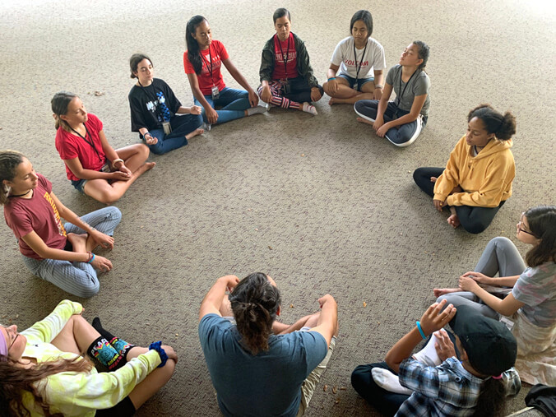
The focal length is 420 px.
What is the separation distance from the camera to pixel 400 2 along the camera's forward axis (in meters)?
4.73

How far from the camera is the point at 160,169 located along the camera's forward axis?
273cm

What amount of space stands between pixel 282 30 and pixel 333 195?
1.26 meters

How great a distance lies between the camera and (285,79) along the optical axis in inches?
126

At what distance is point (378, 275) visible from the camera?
6.93 ft

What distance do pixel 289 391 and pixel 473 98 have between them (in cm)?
286

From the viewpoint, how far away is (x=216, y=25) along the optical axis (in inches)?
171

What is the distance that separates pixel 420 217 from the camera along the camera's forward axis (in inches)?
94.6

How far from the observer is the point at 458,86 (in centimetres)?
341

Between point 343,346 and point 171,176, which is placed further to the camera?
point 171,176

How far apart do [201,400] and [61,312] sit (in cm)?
67

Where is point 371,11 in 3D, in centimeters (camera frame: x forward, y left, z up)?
(452, -100, 210)

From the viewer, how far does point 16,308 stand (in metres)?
1.99

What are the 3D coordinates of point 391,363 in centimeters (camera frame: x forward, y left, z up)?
(166, -44, -61)

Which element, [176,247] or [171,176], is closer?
[176,247]

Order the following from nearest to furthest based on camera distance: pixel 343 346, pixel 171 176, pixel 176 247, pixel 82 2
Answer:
pixel 343 346 → pixel 176 247 → pixel 171 176 → pixel 82 2

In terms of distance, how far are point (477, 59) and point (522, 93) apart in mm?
615

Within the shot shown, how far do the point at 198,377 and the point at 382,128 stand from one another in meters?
1.99

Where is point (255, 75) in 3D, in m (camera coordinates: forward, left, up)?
(3.59, 0.19, 1.13)

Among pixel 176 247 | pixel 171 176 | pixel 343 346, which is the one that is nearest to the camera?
pixel 343 346

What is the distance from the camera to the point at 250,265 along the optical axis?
85.1 inches

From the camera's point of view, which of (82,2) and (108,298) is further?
(82,2)

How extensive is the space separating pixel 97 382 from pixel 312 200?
1.51 meters
